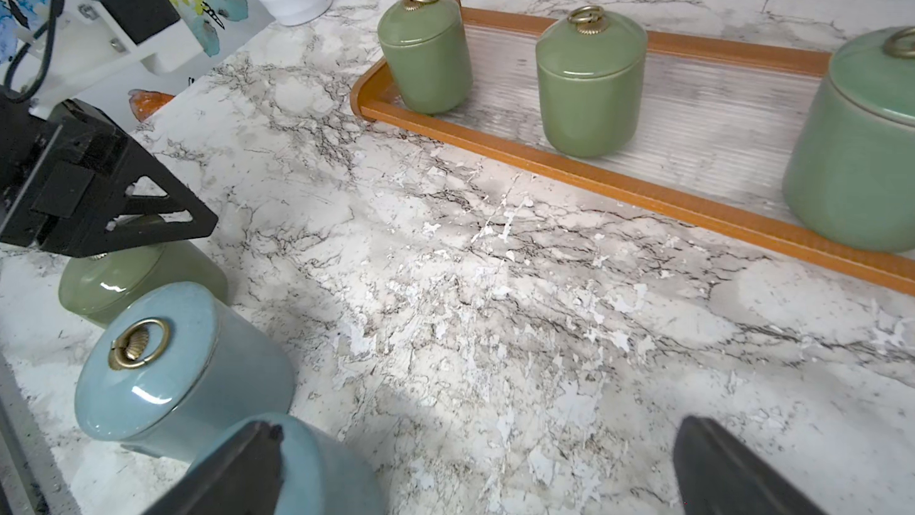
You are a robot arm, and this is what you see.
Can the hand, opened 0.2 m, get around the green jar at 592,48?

Yes

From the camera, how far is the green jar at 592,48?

0.273 m

